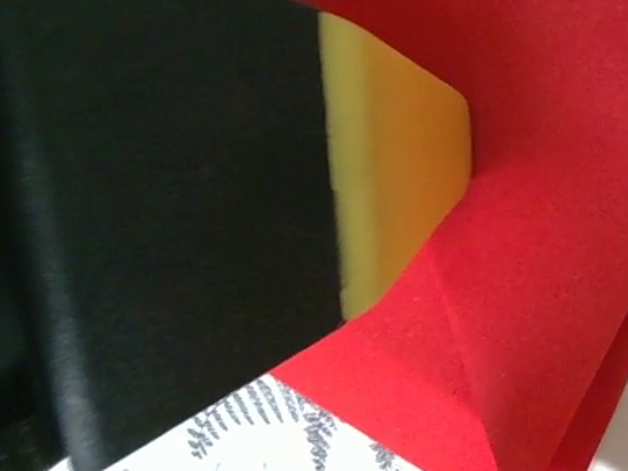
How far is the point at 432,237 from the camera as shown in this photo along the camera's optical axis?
11.2 cm

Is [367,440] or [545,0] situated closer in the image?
[545,0]

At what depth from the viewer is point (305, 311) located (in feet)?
0.246

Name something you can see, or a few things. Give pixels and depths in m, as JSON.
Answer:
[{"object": "raised paper", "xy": [578, 120], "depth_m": 0.091}]

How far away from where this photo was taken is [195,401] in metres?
0.073

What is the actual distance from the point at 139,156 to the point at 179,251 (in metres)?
0.010

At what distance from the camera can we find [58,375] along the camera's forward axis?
0.225 feet

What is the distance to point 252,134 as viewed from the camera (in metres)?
0.069

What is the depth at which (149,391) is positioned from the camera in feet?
0.232

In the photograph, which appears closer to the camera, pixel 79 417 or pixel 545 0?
pixel 79 417

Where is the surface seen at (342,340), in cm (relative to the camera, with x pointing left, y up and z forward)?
(-0.6, -2.1, 12.9)

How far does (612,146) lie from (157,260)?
6.4 cm

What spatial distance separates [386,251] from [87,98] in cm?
3.7

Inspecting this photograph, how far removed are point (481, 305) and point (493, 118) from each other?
31mm

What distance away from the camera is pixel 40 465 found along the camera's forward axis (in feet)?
0.249

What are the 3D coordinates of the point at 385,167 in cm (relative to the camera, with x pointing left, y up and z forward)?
(-0.9, 0.8, 7.7)

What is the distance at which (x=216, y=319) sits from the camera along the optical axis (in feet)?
0.235

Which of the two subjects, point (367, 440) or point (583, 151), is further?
point (367, 440)
